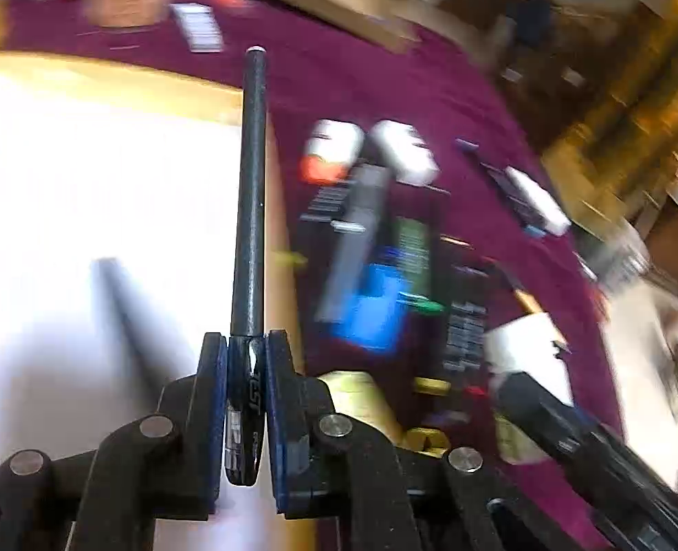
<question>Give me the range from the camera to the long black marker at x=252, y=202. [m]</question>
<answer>0.130 m.</answer>
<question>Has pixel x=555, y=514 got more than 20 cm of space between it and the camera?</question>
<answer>Yes.</answer>
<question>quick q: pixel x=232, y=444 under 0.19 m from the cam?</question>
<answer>Yes.</answer>
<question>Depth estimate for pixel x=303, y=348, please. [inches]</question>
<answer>10.0 in.</answer>
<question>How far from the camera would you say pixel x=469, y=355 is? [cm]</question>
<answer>31.0 cm.</answer>
